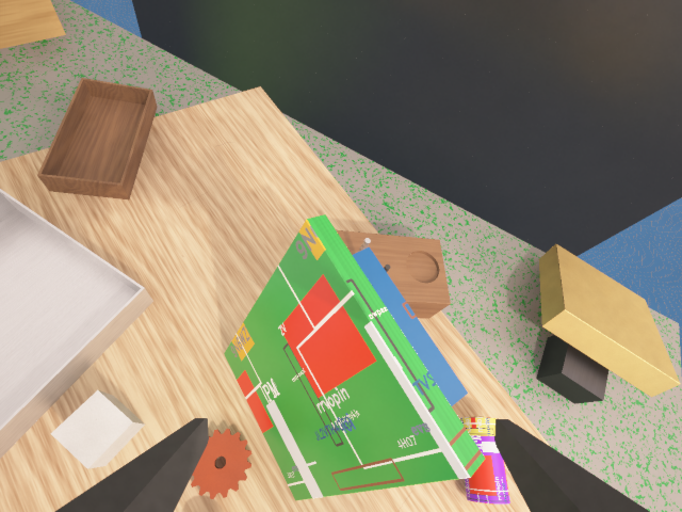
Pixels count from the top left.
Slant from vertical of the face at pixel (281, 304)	16 degrees
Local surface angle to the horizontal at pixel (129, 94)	90 degrees
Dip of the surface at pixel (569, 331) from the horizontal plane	69 degrees
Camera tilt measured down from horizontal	60 degrees
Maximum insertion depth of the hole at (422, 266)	4 millimeters
